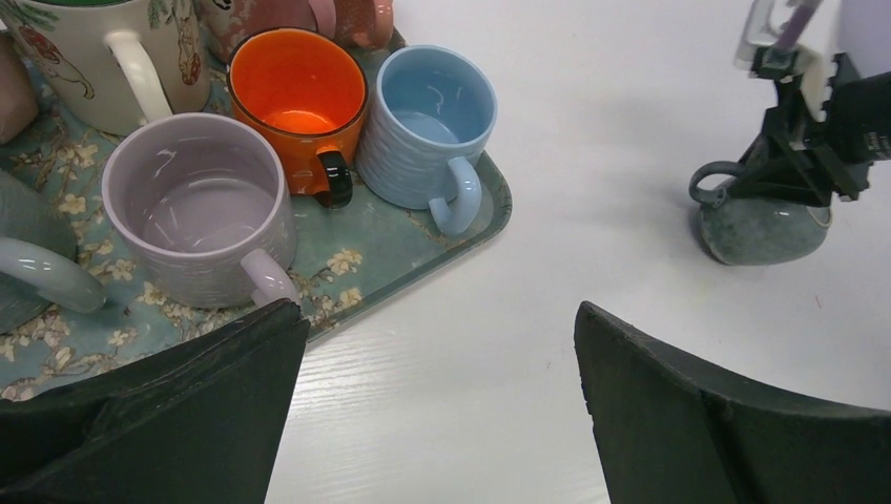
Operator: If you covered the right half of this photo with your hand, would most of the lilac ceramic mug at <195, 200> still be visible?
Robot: Yes.
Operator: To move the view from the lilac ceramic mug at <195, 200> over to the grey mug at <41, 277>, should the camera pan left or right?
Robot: Left.
